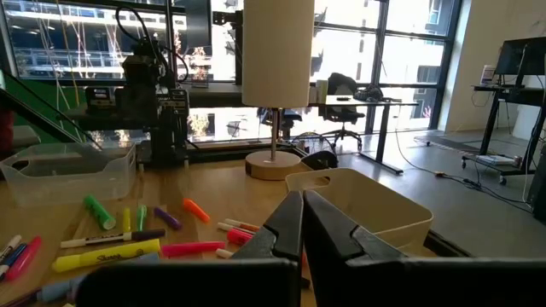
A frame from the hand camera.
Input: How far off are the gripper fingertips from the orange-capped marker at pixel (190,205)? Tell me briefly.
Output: Approximately 0.428 meters.
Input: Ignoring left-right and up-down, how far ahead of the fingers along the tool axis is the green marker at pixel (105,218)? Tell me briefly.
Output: About 0.277 meters.
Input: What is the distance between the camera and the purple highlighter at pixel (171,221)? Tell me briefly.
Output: 0.449 meters or so.
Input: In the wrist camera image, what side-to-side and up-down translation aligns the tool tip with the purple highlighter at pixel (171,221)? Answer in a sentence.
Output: Move the gripper 0.185 meters to the left and 0.204 meters down.
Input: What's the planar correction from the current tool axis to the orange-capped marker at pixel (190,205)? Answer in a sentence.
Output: The sideways and vertical offset from the gripper's axis to the orange-capped marker at pixel (190,205) is 0.169 meters to the left and 0.205 meters down.
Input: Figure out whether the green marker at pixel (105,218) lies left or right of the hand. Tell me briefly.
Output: My answer: left.
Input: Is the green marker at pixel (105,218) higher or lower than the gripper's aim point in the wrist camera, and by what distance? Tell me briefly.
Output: 0.195 meters down.
